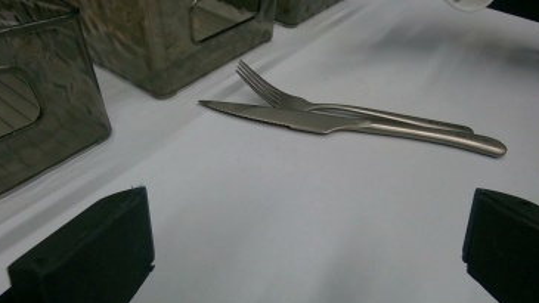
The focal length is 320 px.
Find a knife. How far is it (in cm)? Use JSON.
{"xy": [321, 123], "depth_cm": 23.5}
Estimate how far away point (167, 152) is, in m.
0.204
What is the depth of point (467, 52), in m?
0.358
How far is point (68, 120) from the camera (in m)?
0.176
